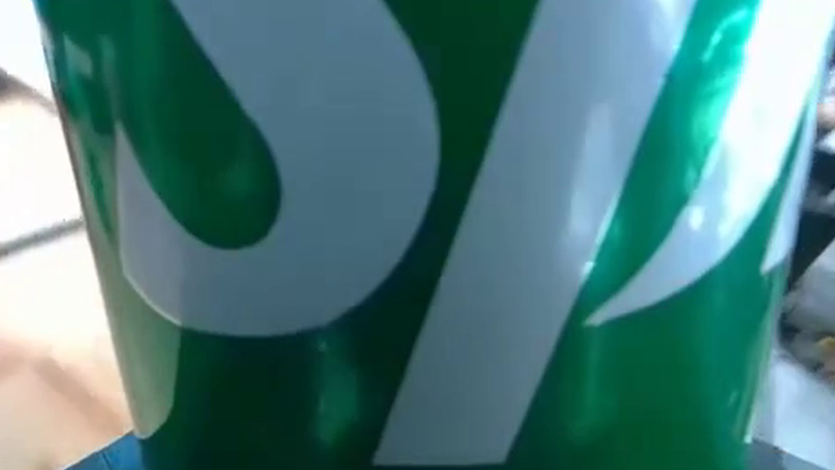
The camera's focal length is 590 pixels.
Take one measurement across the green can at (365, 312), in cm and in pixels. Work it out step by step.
Actual size ≈ 6.6 cm
Edges: (109, 312), (774, 312)
Size in pixels = 774 − 109 = 665 px
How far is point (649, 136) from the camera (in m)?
0.046
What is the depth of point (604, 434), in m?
0.052
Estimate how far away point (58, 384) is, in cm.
33.8
